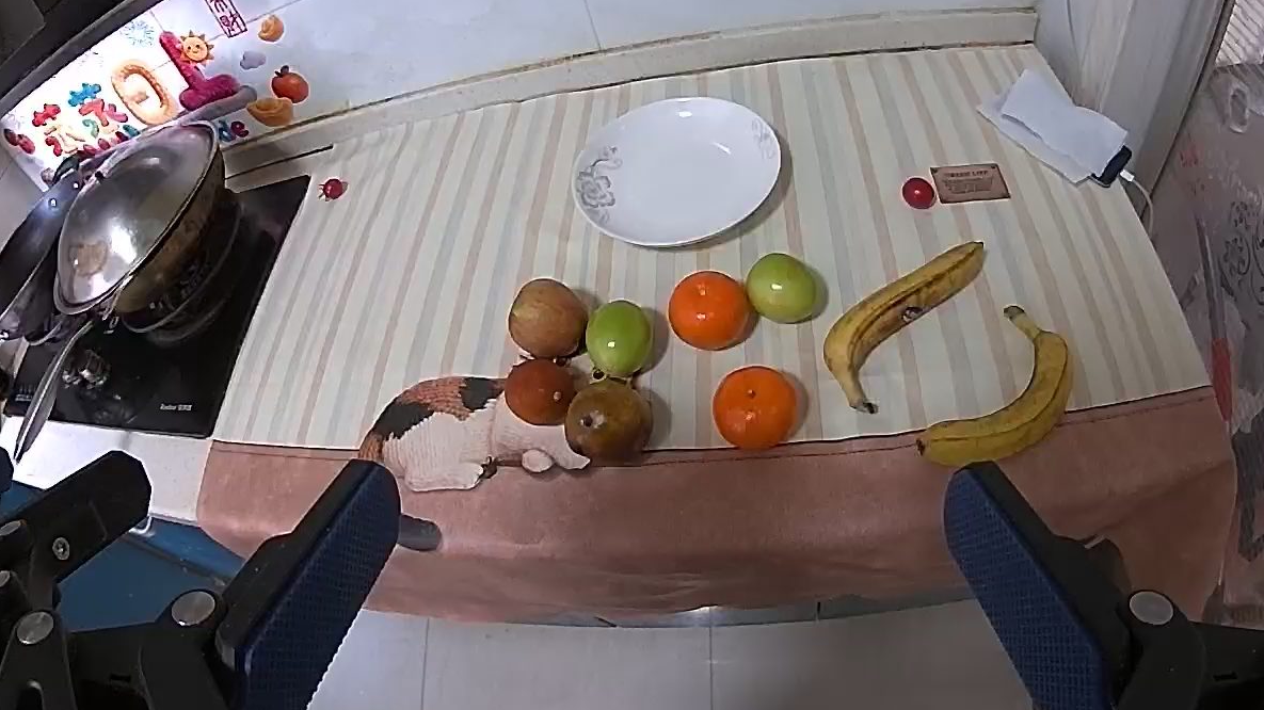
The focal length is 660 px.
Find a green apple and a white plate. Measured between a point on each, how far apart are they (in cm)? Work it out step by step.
Green apple: pixel (779, 287), depth ≈ 52.4 cm
White plate: pixel (672, 172), depth ≈ 67.8 cm
Difference in the image plane ≈ 14.4 cm
Depth difference = 67.8 − 52.4 = 15.4 cm
Distance = √(difference in the image plane² + depth difference²) = √(14.4² + 15.4²) = 21.1 cm
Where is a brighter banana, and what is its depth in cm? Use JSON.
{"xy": [879, 316], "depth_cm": 49.7}
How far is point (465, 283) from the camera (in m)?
0.649
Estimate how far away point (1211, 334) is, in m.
0.605
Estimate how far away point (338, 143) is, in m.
0.865
